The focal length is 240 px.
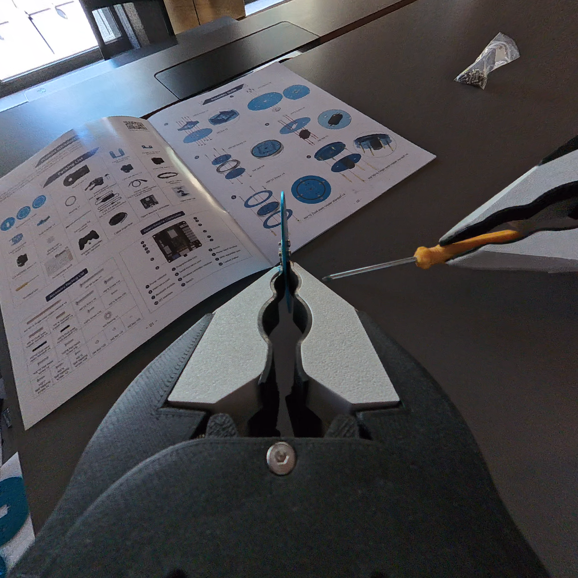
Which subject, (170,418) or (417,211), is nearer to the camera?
(170,418)

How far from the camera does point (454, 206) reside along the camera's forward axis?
8.90 inches

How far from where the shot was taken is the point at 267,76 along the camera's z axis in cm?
34.7

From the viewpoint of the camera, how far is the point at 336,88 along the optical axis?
323 millimetres

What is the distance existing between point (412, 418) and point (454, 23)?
601 mm

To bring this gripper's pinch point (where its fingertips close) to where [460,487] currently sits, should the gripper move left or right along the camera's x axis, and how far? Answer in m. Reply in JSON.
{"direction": "right", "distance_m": 0.035}

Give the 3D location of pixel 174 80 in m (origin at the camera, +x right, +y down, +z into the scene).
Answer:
(-0.169, -0.306, 0.357)

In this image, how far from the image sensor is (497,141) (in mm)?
261

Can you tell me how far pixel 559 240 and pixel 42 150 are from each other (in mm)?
471

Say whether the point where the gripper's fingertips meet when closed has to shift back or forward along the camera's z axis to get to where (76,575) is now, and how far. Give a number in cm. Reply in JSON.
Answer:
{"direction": "back", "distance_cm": 11.6}

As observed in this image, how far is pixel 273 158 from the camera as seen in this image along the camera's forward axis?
0.881 feet

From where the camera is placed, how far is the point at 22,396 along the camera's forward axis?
0.564ft

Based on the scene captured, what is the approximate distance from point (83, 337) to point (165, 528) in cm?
19.5

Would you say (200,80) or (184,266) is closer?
(184,266)

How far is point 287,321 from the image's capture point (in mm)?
186

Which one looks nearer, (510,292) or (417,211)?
(510,292)

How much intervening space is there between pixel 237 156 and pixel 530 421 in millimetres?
332

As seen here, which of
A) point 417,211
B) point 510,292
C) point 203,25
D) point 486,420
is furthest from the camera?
point 203,25

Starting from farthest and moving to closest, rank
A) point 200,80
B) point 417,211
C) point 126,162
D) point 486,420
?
point 200,80 → point 126,162 → point 417,211 → point 486,420

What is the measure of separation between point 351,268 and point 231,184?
0.153 metres

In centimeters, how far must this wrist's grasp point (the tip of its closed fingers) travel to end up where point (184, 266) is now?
9.3

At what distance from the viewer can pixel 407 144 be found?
0.877 feet

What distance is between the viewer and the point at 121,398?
0.217 ft

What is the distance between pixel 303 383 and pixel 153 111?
0.412 m

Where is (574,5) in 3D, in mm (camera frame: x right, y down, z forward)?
(450, -446, 382)

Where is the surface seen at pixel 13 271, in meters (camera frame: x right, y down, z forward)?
(-0.248, -0.016, 0.218)

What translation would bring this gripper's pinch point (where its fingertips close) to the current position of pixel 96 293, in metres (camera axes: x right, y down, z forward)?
(-0.155, 0.018, 0.042)
